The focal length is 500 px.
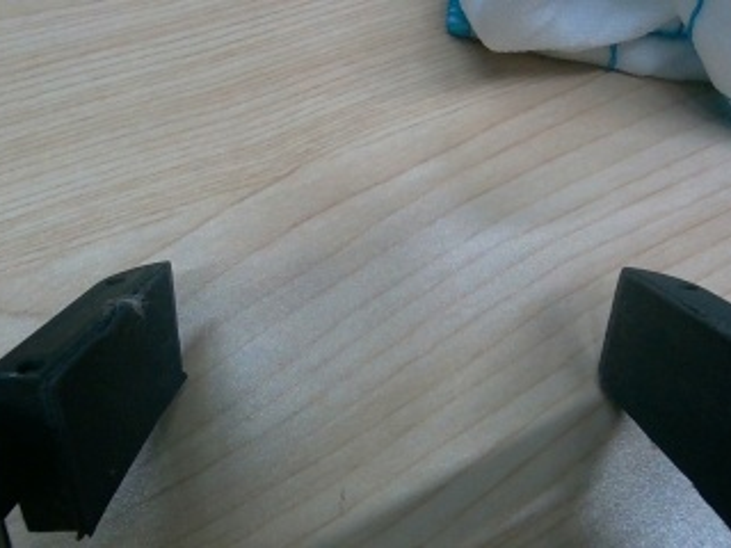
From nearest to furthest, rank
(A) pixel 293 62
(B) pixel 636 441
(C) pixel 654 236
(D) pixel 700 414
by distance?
(D) pixel 700 414, (B) pixel 636 441, (C) pixel 654 236, (A) pixel 293 62

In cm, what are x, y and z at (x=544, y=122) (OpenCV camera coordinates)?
(4.6, -4.0, 13.1)

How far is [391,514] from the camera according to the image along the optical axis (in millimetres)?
88

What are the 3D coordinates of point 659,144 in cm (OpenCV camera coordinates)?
(7.5, -3.3, 12.9)

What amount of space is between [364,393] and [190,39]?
0.367 feet

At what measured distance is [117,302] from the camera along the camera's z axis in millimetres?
72

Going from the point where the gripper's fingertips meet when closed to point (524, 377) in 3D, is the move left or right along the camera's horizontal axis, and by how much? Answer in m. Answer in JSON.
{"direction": "right", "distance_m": 0.027}

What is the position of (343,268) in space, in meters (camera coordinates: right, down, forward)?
(-0.005, -0.001, 0.109)

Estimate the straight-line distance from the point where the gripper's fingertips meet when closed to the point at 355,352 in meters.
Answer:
0.017

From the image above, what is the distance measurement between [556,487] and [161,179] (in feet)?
0.354

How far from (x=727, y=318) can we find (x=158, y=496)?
0.313 ft

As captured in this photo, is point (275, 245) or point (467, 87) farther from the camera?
point (467, 87)

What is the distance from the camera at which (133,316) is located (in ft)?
0.241

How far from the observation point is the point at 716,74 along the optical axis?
125 millimetres

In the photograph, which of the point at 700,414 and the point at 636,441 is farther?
the point at 636,441

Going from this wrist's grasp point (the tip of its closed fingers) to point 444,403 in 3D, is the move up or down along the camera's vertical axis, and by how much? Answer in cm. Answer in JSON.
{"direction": "down", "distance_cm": 1.8}

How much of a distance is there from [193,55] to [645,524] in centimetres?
15.2

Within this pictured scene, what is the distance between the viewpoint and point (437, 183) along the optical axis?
0.396 ft

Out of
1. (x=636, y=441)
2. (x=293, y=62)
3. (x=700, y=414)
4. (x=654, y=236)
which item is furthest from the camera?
(x=293, y=62)

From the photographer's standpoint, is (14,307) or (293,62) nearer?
(14,307)

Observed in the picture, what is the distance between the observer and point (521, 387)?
0.326ft

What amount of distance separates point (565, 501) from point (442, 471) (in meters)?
0.022

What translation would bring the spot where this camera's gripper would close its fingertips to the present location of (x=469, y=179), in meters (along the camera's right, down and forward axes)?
(0.020, -0.031, 0.008)

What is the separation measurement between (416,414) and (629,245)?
63 mm

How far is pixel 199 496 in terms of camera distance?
0.088 m

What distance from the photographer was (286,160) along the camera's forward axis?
12.2cm

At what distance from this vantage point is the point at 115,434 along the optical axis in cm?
6.9
